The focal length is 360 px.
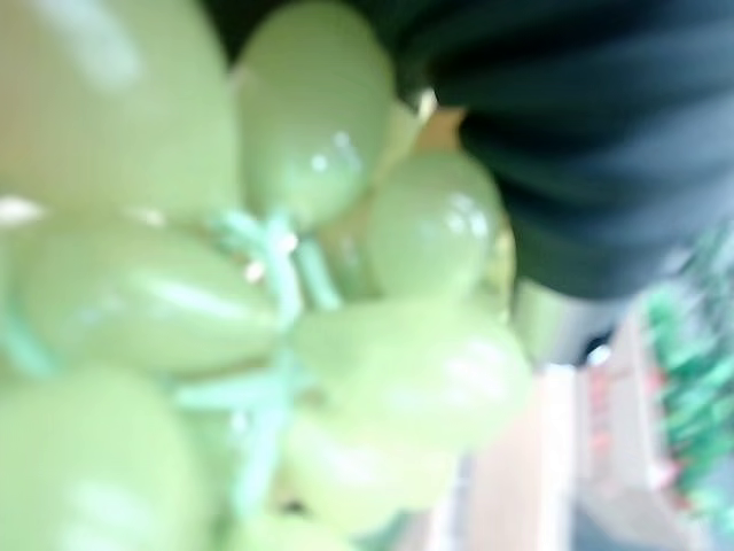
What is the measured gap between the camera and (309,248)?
64 millimetres

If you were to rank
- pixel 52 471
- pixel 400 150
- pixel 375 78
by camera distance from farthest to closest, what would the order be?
pixel 400 150, pixel 375 78, pixel 52 471

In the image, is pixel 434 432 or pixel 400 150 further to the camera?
pixel 400 150

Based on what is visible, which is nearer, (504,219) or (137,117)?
(137,117)

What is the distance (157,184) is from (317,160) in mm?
23

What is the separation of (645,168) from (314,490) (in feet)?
0.247

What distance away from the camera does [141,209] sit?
0.164 ft

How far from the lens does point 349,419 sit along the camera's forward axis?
0.057m

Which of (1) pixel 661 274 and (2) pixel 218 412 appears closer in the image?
(2) pixel 218 412

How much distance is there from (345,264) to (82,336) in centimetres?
4.0

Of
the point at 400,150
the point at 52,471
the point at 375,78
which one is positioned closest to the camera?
the point at 52,471

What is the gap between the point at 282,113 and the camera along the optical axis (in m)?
0.057

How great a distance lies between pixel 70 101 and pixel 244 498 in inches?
2.23

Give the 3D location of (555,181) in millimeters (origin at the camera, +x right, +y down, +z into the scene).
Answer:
(33, -21, 66)

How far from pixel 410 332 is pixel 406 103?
67 mm

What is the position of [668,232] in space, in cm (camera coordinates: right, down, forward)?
(6.0, -1.3, 7.3)

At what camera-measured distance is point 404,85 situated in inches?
3.43

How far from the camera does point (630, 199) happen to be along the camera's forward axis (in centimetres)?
6.6

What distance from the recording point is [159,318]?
0.045m

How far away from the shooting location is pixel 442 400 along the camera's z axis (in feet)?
0.167

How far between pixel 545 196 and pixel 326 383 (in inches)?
2.22

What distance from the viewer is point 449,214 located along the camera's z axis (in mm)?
58

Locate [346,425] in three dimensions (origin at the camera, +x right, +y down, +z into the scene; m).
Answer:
(-0.005, 0.021, 0.058)
